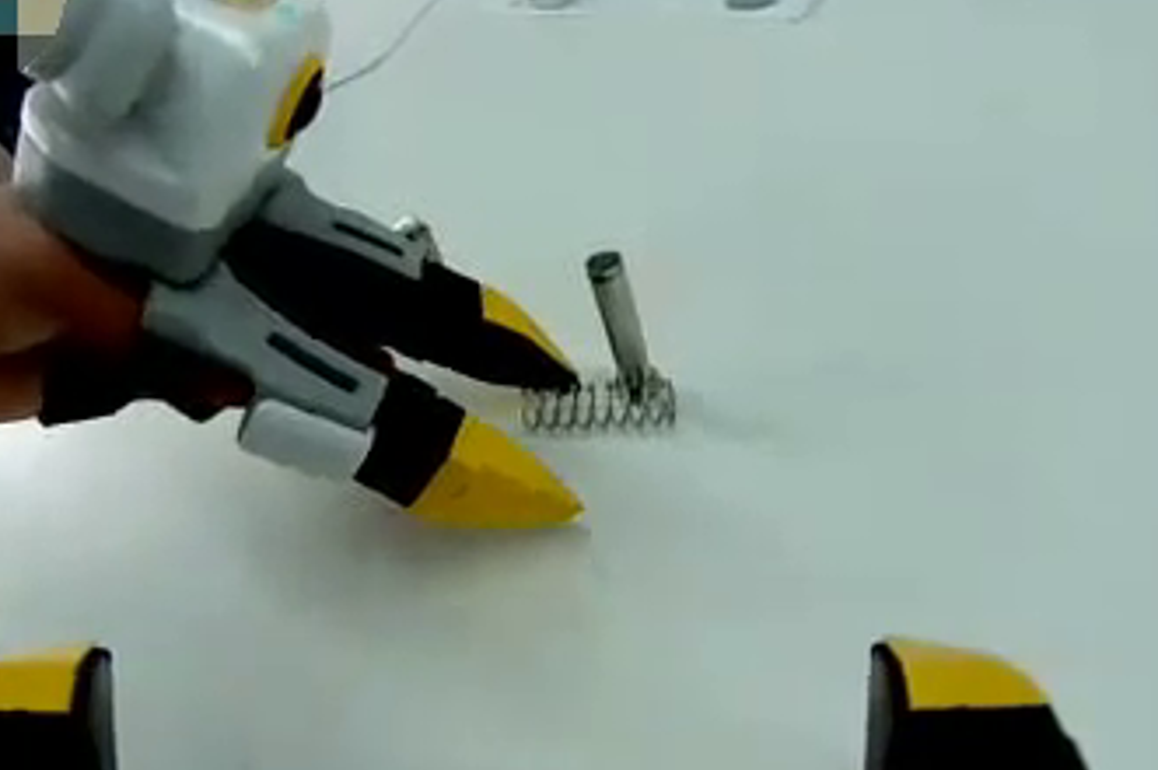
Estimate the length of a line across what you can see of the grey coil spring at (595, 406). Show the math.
Real size: about 5.4 cm
Edge pixels: (522, 413), (675, 399)
Size in pixels = sqrt((675 - 522)^2 + (413 - 399)^2) = 154 px
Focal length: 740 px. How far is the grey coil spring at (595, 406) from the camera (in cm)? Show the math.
Depth = focal length * real size / size in pixels = 740 * 5.4 / 154 = 25.9 cm
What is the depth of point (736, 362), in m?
0.24
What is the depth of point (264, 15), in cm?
15.5
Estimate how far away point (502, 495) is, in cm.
19.8
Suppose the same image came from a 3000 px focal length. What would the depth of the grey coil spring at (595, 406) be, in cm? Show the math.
Depth = focal length * real size / size in pixels = 3000 * 5.4 / 154 = 105.2 cm
